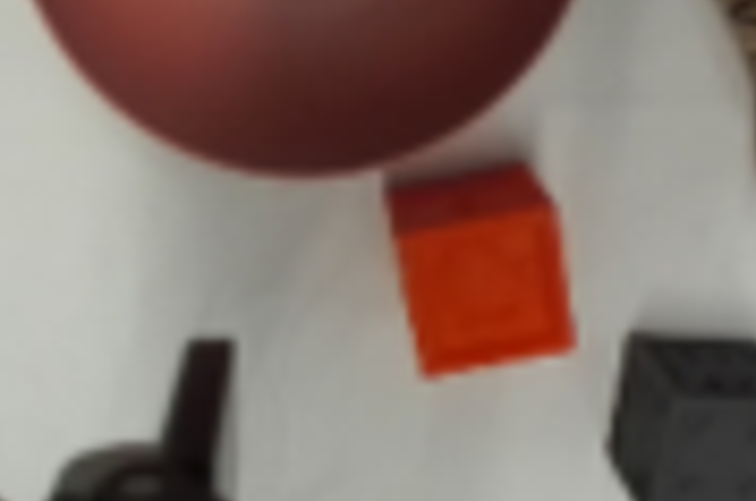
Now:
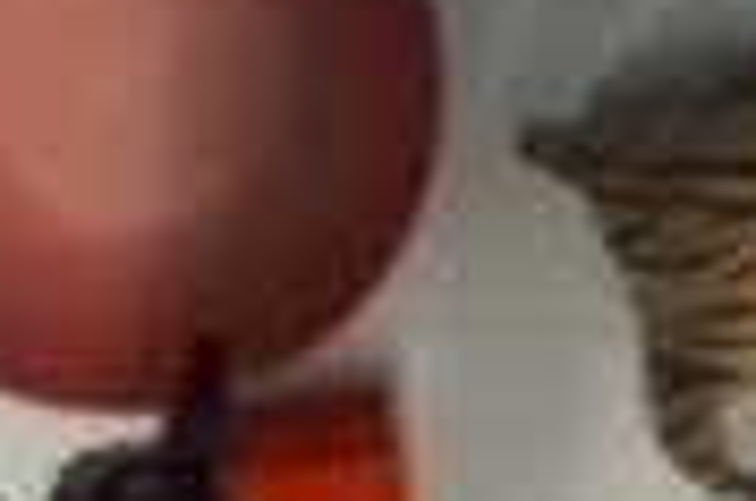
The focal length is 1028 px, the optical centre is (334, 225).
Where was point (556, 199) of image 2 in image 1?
out of view
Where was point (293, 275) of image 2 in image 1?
[454, 54]
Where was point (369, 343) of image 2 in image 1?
[512, 119]
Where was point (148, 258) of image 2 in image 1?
[315, 51]
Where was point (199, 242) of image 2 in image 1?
[359, 33]
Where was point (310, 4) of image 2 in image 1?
out of view
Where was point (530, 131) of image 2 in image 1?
out of view
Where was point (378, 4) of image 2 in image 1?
out of view
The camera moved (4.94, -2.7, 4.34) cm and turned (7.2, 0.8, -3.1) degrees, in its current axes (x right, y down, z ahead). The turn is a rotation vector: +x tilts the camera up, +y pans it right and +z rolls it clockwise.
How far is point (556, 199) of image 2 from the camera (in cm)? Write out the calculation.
Match in image 1: out of view, so can't triangulate
Estimated depth ~ 33.4 cm
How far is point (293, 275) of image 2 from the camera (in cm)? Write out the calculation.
Match in image 1: (454, 54)
Lens distortion: small
Without the rotation = (454, 54) rotated by (-7.2, -0.8, 3.1) degrees = (444, 191)
Disparity in x = 444 - 293 = 151 px
Pixels from centre = 444 - 334 = 110 px
Depth = (focal length * move right - pixels from centre * move ahead) / disparity = (1028 * 4.94 - 110 * 4.34) / 151 = (5078.32 - 477.4) / 151 = 4600.92 / 151 = 30.5 cm
